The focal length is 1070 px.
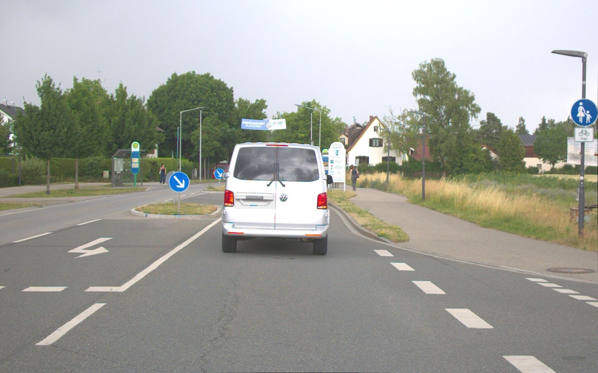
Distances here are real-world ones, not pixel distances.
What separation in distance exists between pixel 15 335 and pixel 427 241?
14486 millimetres

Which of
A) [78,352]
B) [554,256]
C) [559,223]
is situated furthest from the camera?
[559,223]

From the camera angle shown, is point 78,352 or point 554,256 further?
point 554,256

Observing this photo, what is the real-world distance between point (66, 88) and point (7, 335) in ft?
167

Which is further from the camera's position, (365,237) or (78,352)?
(365,237)

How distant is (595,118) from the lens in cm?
2256

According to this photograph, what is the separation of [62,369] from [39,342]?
129 centimetres

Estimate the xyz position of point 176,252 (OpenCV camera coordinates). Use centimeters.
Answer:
(-208, 120, 1846)

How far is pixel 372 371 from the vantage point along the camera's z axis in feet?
26.3

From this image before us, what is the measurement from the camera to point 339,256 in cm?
1864

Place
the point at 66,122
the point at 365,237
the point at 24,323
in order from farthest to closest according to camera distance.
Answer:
1. the point at 66,122
2. the point at 365,237
3. the point at 24,323

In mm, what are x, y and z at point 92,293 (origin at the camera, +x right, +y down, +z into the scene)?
(-2412, 1307, 12613)

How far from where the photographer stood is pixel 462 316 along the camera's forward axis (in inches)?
438

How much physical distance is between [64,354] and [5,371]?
84 centimetres

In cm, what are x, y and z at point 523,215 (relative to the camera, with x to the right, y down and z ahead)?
(639, 93, 3008)

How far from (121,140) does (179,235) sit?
2099 inches

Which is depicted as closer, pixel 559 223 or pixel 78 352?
pixel 78 352

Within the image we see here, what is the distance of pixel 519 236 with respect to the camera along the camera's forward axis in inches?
1009

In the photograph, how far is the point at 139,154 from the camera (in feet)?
252

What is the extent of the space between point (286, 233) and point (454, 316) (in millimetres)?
6827

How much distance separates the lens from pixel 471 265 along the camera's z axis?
56.9 feet

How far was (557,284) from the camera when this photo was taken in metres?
14.7

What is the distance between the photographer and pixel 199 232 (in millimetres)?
23871
